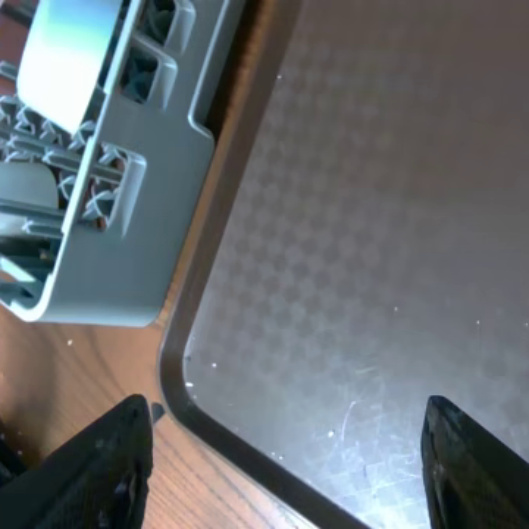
[INFO] lateral move to align with the brown tray @ <432, 221>: 8.8 centimeters right
[INFO] the brown tray @ <432, 221> ahead of fingertips along the approach axis: 19.5 centimeters
